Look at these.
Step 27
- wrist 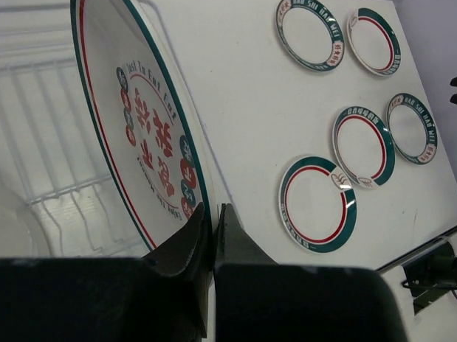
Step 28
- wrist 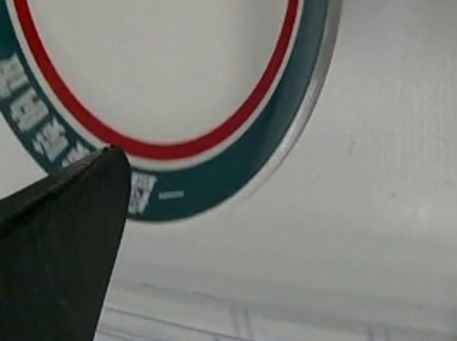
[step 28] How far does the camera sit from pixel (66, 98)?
11.2 inches
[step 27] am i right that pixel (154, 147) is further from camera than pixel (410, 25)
Nope
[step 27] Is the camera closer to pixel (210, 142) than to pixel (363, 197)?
Yep
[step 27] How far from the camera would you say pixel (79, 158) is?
17.2 inches
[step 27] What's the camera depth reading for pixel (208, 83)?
22.0 inches
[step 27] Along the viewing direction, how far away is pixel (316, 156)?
24.5 inches
